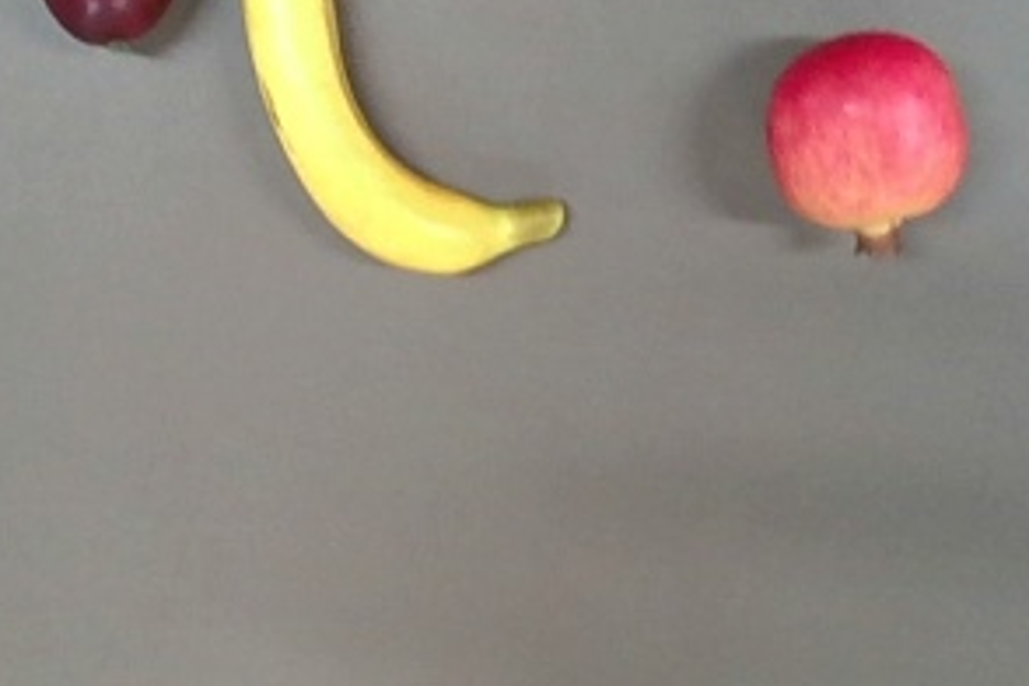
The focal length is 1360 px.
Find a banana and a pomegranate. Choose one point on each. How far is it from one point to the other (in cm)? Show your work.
Banana: at (404, 218), depth ≈ 56.2 cm
Pomegranate: at (866, 113), depth ≈ 50.4 cm
Offset in the image plane ≈ 17.6 cm
Depth offset = 56.2 - 50.4 = 5.8 cm
Distance = √(offset in the image plane² + depth offset²) = √(17.6² + 5.8²) = 18.5 cm
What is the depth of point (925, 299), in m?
0.585
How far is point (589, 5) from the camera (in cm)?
57.0
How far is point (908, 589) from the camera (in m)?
0.615
